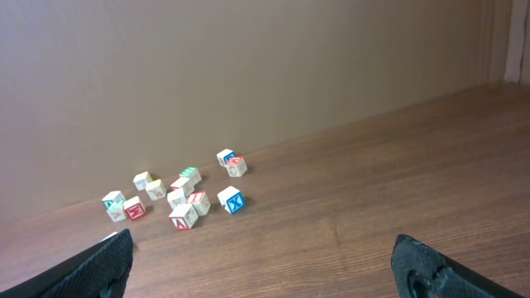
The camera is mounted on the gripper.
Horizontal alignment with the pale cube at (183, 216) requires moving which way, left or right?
left
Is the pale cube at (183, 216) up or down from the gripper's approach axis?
down
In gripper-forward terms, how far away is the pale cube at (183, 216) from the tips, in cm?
26.9
